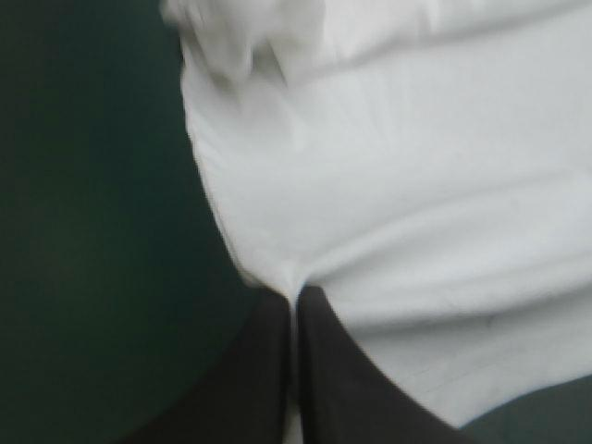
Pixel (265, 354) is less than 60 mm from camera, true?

no

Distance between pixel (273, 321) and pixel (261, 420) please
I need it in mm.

They're about 33 mm apart.

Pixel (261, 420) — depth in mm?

Around 63 mm.

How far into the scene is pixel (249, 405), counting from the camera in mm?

67 mm or so.

